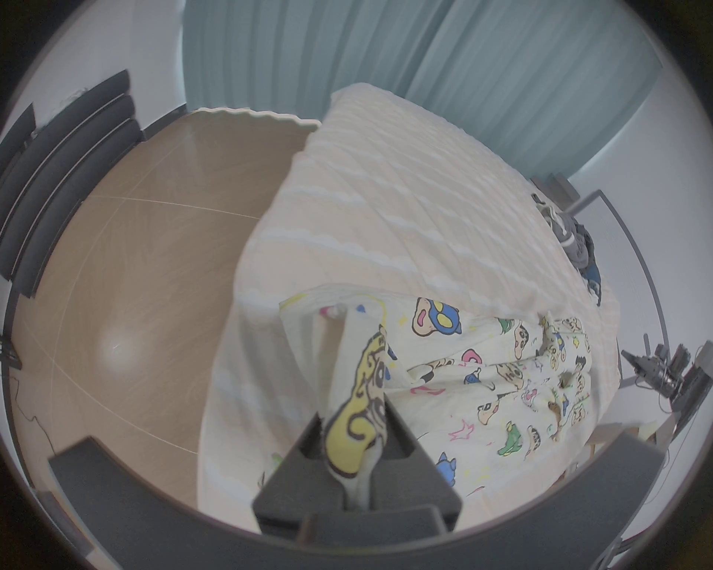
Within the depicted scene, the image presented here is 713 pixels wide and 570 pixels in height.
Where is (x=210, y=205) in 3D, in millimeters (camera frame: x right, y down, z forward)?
(-612, -335, 653)

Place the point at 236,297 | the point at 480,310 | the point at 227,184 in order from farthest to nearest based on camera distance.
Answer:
1. the point at 227,184
2. the point at 480,310
3. the point at 236,297

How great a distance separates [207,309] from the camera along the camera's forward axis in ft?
1.650

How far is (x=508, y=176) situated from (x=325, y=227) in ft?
3.206

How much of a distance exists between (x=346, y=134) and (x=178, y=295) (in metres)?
0.671

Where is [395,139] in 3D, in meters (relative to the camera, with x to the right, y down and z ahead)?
(0.095, -0.346, 0.387)

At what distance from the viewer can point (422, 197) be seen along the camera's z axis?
29.5cm

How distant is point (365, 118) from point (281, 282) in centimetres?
50.6

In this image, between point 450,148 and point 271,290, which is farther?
point 450,148

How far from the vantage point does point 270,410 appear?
0.118 meters

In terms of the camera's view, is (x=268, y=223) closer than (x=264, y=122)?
Yes

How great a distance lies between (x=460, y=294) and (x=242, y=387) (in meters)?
0.250

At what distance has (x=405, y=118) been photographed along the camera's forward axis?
1.692 feet

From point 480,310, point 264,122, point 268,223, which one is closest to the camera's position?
point 268,223

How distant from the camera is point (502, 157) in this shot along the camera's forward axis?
44.55 inches

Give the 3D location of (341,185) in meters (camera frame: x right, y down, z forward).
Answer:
(-0.019, -0.136, 0.246)

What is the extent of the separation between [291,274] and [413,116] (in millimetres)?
790

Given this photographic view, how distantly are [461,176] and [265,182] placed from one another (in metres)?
0.801

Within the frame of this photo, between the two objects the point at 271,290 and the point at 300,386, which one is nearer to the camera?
the point at 300,386

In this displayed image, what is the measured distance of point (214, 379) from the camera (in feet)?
0.396

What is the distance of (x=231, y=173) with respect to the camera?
75.5cm

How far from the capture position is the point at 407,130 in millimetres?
449

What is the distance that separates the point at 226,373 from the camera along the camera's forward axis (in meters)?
0.123
